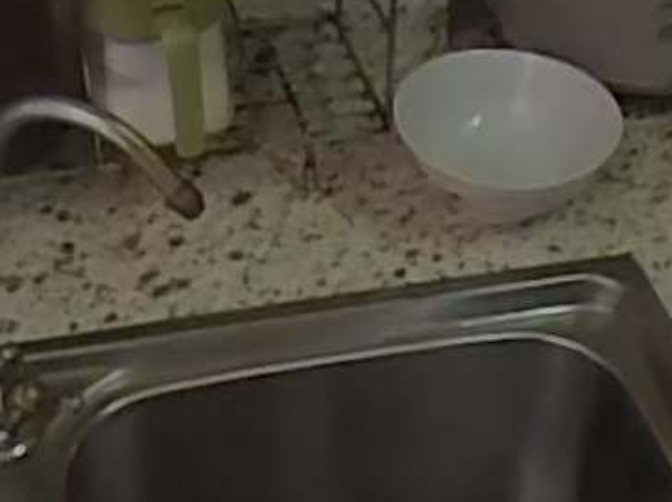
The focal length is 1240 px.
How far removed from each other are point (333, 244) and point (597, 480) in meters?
0.23

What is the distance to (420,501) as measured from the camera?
0.76m

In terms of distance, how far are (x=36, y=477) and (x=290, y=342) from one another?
5.76 inches

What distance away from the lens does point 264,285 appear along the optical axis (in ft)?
2.28

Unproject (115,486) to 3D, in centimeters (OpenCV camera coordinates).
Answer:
(-11.7, 12.5, 66.7)

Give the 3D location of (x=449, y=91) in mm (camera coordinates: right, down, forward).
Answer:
(69, -96, 752)

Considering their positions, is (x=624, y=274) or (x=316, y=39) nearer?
(x=624, y=274)

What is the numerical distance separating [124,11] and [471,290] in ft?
0.78

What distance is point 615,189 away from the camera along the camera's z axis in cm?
76.5

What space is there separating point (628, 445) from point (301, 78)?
31.9 centimetres

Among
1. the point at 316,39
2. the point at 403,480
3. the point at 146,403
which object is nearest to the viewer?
the point at 146,403

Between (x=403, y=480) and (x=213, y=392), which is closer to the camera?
(x=213, y=392)

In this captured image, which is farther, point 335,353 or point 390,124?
point 390,124

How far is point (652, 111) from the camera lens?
2.694ft

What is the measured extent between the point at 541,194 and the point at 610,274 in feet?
0.20

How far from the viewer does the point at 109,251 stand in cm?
71.4

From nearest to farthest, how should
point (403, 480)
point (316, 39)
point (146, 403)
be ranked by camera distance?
point (146, 403) → point (403, 480) → point (316, 39)

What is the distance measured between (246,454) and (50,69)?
0.24 m

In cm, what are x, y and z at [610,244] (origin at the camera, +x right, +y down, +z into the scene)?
(16.2, -0.4, 72.8)

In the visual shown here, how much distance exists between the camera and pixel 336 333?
2.204 feet

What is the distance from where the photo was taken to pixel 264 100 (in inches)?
30.43

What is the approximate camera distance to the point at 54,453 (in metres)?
0.61

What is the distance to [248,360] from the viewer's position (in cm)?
66.2
